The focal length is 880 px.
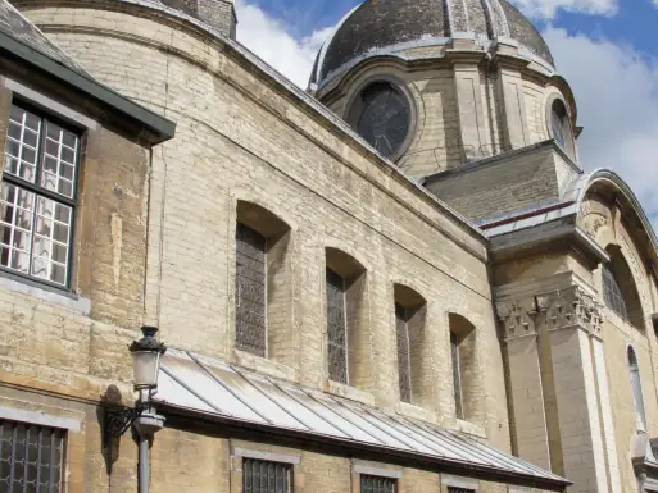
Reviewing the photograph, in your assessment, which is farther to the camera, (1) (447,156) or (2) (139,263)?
(1) (447,156)

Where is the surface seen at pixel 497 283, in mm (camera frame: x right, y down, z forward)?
(4127, 916, 21380)

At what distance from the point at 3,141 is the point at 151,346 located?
2235 mm

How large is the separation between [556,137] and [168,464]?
23.1 m

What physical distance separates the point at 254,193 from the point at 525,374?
9.36 meters

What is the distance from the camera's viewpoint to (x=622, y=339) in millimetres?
23782

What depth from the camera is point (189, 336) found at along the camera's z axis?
470 inches

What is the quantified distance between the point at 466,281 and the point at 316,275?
613cm

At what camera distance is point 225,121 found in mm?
13746

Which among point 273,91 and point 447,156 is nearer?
point 273,91

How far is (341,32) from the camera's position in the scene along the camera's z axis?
32.2 metres

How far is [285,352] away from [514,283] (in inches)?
353

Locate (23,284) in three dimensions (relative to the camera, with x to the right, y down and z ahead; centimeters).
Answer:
(-260, 33, 792)

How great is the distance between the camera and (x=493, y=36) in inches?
1153

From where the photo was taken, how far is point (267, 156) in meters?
14.5

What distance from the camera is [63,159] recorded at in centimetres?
877

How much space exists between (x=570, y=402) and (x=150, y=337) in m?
13.2

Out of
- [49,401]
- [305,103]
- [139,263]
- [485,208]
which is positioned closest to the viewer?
[49,401]

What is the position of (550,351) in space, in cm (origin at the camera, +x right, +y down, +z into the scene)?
(513, 244, 2002)

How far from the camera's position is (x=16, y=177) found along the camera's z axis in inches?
321

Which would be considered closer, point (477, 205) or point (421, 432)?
point (421, 432)

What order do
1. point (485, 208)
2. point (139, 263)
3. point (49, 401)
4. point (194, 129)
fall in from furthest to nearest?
point (485, 208) > point (194, 129) > point (139, 263) > point (49, 401)

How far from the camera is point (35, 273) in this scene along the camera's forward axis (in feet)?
26.9
